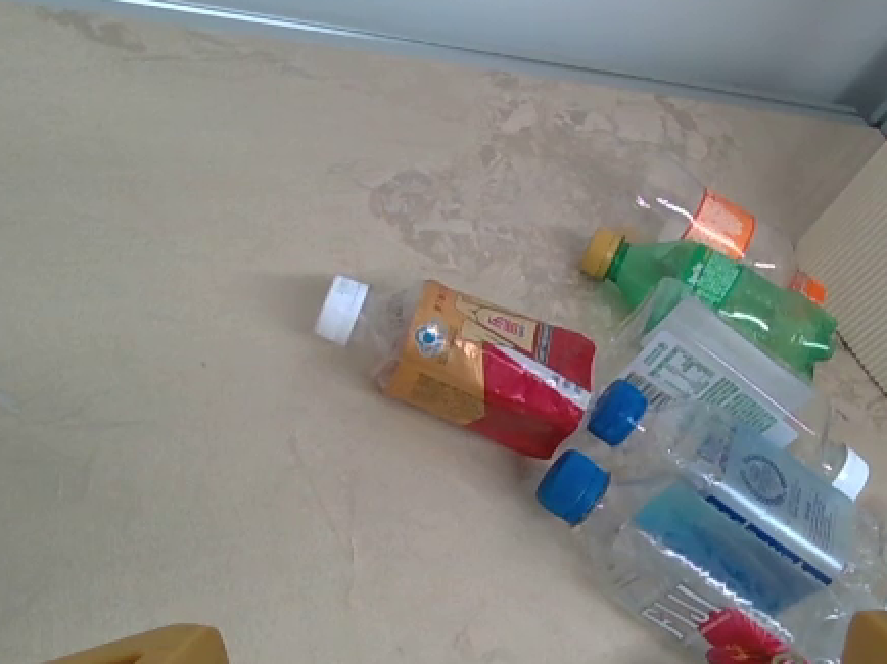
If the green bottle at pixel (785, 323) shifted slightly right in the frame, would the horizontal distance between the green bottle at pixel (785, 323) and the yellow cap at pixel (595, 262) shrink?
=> No.
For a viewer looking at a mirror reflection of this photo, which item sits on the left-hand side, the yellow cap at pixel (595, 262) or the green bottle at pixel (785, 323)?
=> The green bottle.
